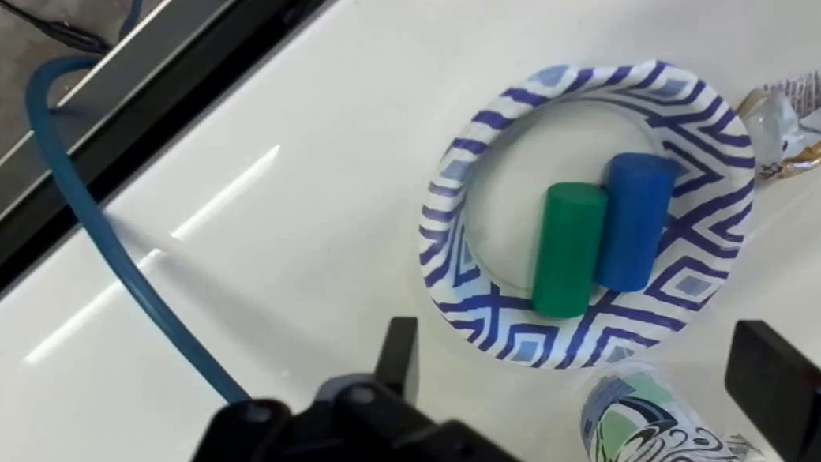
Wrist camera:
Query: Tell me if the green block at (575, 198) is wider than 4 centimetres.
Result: No
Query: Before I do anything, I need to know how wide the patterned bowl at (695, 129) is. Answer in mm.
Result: ~149 millimetres
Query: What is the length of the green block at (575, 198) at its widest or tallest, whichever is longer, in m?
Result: ~0.067 metres
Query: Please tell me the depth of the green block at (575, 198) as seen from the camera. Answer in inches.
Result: ~10.3 inches
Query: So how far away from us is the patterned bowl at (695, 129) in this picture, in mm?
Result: ~245 millimetres
